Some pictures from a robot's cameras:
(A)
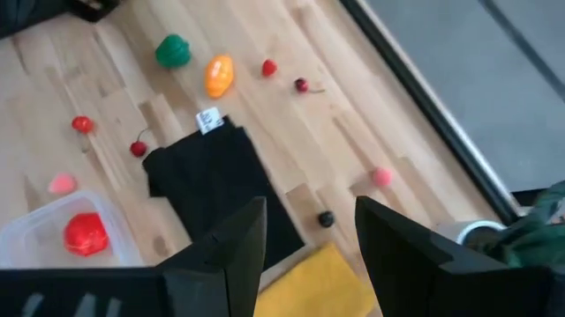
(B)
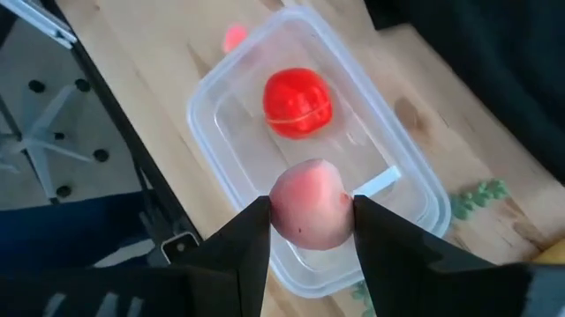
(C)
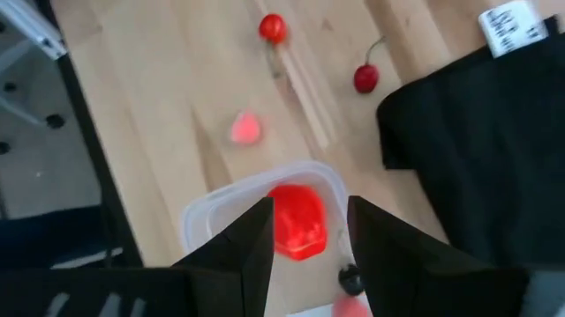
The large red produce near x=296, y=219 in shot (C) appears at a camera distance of 21.2 cm.
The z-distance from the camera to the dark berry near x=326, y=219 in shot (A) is 42.6 cm.
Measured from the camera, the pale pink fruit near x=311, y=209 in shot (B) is 9.5 cm away.
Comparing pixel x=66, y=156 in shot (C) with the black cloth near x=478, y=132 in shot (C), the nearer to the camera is the black cloth near x=478, y=132 in shot (C).
